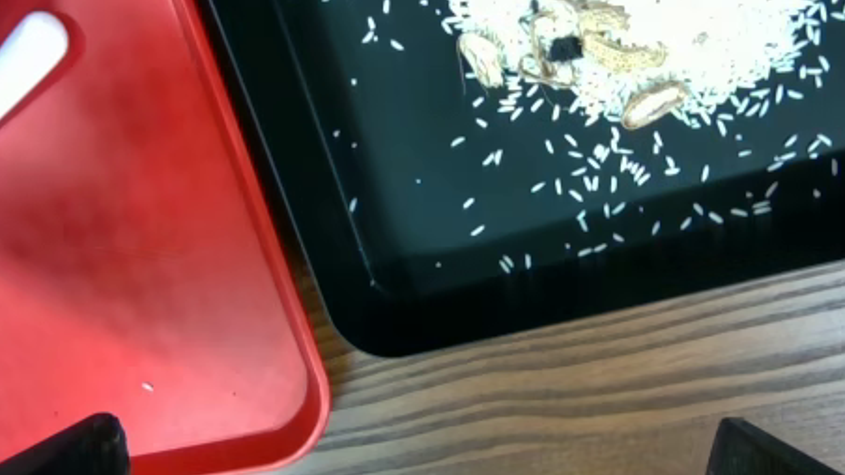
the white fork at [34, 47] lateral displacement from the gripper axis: Left: 16.9 centimeters
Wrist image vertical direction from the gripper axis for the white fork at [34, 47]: Up
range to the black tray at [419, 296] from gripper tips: 18.6 centimeters
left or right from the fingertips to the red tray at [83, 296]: Left
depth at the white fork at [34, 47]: 26.4 centimeters
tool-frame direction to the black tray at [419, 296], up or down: Down
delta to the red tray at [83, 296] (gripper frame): Left: 16.9 centimeters, down: 8.9 centimeters and forward: 18.8 centimeters
